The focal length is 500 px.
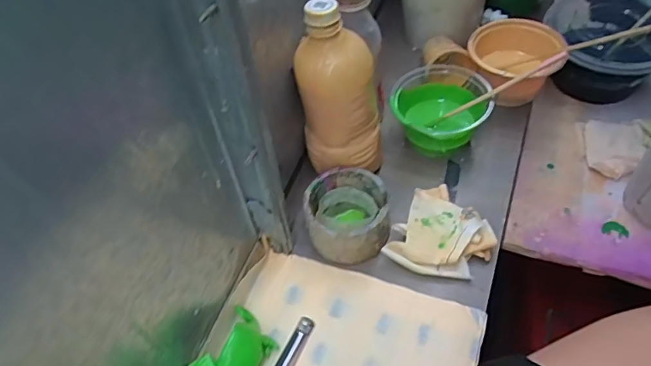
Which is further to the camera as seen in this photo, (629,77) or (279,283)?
(629,77)

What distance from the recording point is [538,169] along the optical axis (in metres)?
0.655

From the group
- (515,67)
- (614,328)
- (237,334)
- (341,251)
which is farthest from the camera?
(515,67)

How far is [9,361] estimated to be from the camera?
0.415m

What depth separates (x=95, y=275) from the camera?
30.4cm

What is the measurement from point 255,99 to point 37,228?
0.228m

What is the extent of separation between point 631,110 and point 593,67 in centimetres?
10.9

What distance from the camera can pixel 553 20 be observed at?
2.442 feet

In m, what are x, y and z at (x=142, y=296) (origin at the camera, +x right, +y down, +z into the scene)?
(-0.129, 0.080, 0.353)

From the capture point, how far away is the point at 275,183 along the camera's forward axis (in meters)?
0.455

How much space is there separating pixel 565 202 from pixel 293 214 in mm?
339

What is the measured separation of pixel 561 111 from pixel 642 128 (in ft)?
0.332

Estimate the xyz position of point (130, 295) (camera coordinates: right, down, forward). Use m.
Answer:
(-0.131, 0.076, 0.336)

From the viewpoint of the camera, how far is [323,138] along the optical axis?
0.537 m

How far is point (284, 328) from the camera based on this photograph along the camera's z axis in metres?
0.500

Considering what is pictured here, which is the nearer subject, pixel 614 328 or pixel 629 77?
pixel 614 328

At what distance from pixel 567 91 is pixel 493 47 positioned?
140 mm

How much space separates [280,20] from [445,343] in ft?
1.116

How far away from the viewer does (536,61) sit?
64.2 centimetres

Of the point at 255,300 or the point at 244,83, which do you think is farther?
the point at 255,300

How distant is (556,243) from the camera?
1.927 feet

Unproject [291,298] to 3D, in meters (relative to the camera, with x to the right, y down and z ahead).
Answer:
(-0.036, 0.120, 0.519)

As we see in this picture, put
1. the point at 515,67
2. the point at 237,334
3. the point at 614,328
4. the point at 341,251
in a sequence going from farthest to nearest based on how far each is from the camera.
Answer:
the point at 515,67
the point at 341,251
the point at 237,334
the point at 614,328
